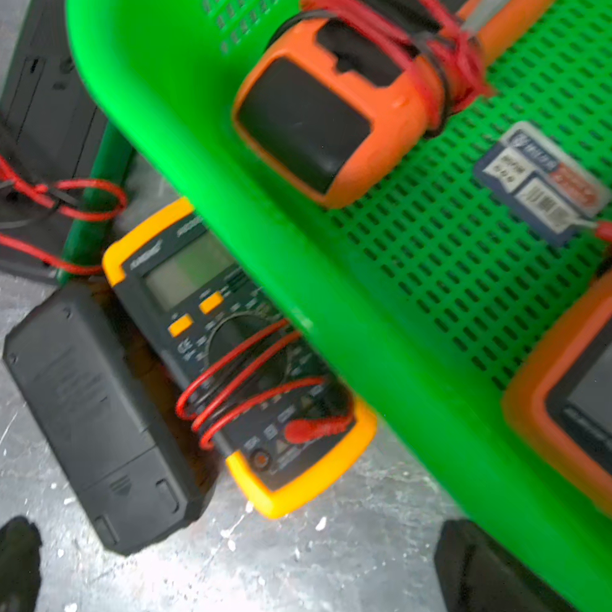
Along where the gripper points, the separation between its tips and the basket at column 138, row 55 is 12.1cm.
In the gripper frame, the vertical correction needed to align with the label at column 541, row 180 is 4.6cm up.
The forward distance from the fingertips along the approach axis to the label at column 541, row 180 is 14.4cm.
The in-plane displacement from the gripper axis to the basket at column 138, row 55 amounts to 4.4cm left and 9.4cm up.
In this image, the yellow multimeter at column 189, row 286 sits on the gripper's left.
